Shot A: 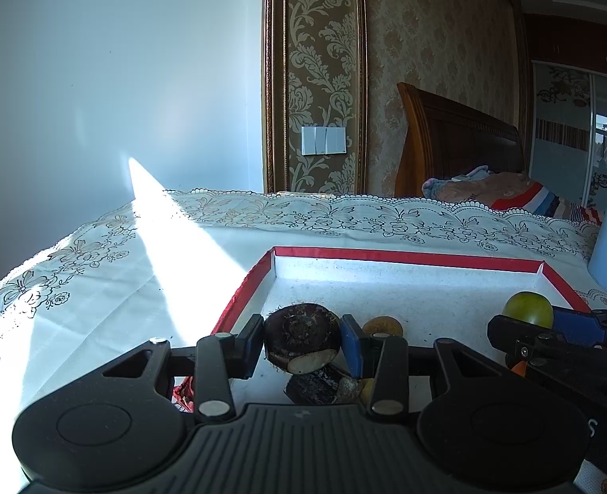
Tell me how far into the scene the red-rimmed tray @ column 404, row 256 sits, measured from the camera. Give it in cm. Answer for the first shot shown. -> approximately 28.2 cm
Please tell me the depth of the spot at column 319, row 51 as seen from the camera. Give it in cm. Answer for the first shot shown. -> approximately 77.0 cm
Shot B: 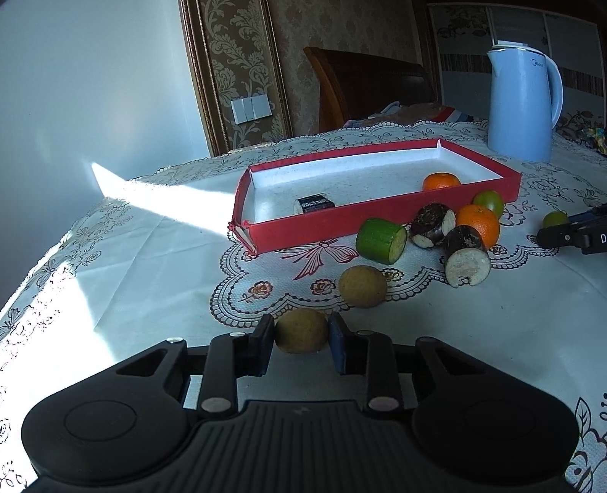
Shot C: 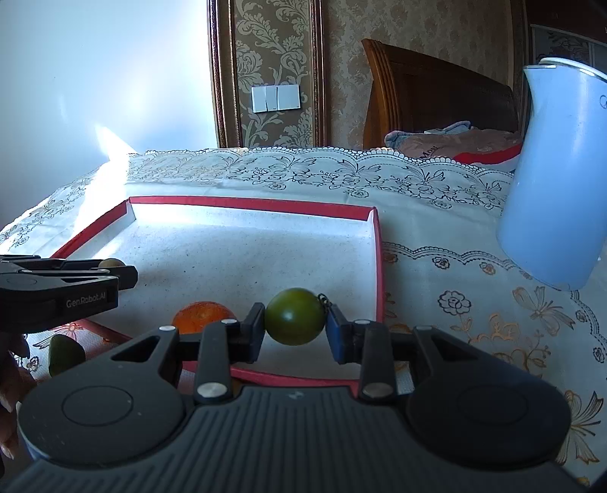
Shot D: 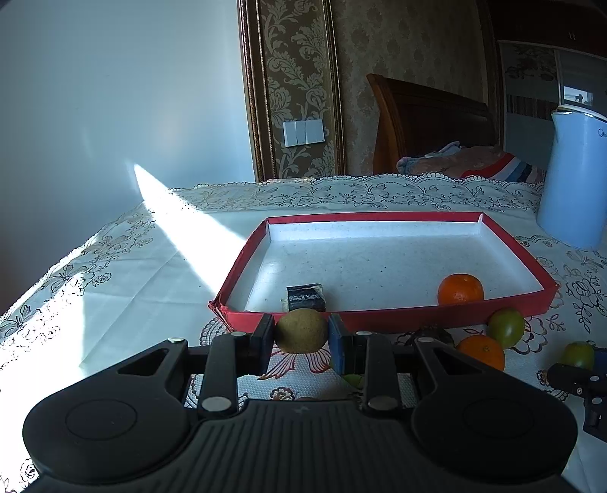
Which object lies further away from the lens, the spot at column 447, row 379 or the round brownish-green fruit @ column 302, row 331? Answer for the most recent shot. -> the round brownish-green fruit @ column 302, row 331
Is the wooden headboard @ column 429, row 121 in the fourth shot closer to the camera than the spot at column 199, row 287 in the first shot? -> no
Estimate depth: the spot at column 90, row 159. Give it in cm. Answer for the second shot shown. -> approximately 63.9 cm
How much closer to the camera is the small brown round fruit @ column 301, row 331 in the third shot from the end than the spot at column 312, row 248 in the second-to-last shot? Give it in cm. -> 13.4 cm
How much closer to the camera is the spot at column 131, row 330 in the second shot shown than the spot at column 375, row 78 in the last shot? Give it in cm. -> 89.4 cm
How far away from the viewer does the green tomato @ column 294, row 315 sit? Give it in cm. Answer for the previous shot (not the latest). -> approximately 12.6 cm
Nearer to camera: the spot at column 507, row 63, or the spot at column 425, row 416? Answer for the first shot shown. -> the spot at column 425, row 416
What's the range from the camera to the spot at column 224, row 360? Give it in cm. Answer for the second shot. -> approximately 8.2 cm
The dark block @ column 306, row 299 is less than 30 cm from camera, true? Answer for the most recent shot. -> yes
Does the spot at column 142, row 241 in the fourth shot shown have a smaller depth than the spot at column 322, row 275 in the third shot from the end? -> no
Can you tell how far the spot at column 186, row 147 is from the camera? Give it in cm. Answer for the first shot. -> approximately 73.3 cm
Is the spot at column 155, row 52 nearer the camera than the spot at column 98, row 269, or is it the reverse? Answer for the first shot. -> the spot at column 98, row 269
